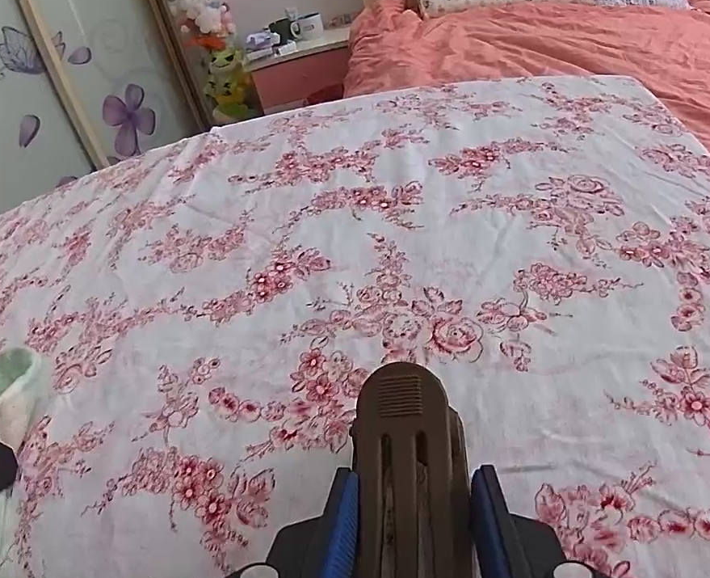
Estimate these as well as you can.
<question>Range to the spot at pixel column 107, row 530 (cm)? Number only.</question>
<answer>14.0</answer>
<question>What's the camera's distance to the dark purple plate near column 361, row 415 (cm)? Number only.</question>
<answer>No dark purple plate in this image.</answer>
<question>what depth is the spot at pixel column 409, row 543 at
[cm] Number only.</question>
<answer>9.9</answer>
